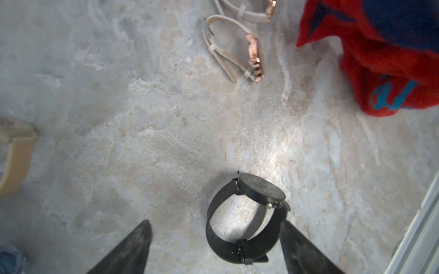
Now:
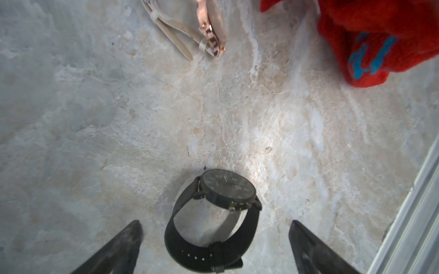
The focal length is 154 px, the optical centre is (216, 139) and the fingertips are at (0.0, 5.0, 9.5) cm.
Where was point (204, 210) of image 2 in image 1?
[234, 209]
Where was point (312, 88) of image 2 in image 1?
[332, 113]
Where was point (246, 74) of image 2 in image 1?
[278, 97]
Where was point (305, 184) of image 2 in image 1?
[322, 195]
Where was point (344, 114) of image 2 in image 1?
[358, 138]
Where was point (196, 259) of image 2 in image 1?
[226, 251]
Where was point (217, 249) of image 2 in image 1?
[245, 244]
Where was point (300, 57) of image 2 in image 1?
[323, 87]
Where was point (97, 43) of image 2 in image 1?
[163, 64]
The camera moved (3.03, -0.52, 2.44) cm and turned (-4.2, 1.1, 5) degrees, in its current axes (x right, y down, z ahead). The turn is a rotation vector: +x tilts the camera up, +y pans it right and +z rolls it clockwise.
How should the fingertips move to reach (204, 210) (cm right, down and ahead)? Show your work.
In image 1: (234, 209)
Lens distortion: small
Corrected for the turn = (234, 209) rotated by (4.2, -1.1, -5) degrees = (236, 194)
Shift in x = 236 − 204 = 32 px
Pixels from centre = 236 − 216 = 20 px
Depth = (focal length × move right − pixels from centre × move ahead) / shift = (154 × 3.03 − 20 × 2.44) / 32 = (466.62 − 48.8) / 32 = 417.82 / 32 = 13.1 cm
Right of the camera ≈ -1.0 cm
Down from the camera ≈ 5.6 cm
Offset = (right, down, depth) − fingertips = (-1.0, 5.6, 13.1) − (0.0, 5.0, 9.5) = (-1.0, 0.6, 3.6) cm
Between the fingers? no
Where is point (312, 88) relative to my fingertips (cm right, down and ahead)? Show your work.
In image 1: (332, 113)
Lens distortion: small
Corrected for the turn = (332, 113) rotated by (4.2, -1.1, -5) degrees = (326, 92)
Shift in x = 326 − 312 = 14 px
Pixels from centre = 326 − 216 = 110 px
Depth = (focal length × move right − pixels from centre × move ahead) / shift = (154 × 3.03 − 110 × 2.44) / 14 = (466.62 − 268.4) / 14 = 198.22 / 14 = 14.2 cm
Right of the camera ≈ 8.9 cm
Down from the camera ≈ -4.5 cm
Offset = (right, down, depth) − fingertips = (8.9, -4.5, 14.2) − (0.0, 5.0, 9.5) = (8.9, -9.5, 4.7) cm
Between the fingers? no
